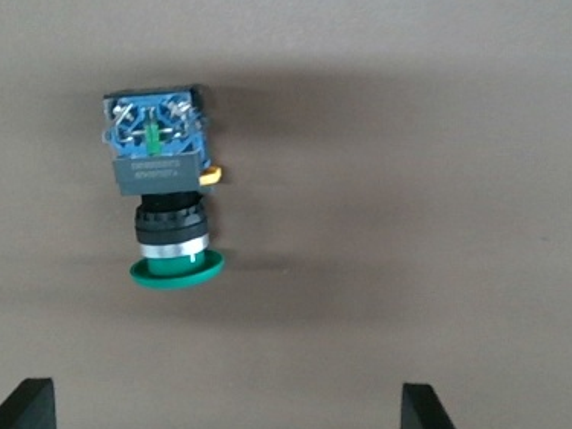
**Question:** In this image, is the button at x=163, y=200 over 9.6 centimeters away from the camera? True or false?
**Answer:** true

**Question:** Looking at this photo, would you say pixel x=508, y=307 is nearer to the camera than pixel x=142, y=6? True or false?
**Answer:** false

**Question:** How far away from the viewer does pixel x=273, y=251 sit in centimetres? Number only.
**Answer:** 26.3

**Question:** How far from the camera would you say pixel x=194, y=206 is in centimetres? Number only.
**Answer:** 23.6

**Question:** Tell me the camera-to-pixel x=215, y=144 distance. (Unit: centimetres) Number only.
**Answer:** 24.8

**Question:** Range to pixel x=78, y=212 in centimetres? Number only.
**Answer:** 25.9

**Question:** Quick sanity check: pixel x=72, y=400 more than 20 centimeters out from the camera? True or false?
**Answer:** true

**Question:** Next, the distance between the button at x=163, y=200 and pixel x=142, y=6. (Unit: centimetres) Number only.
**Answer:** 7.8

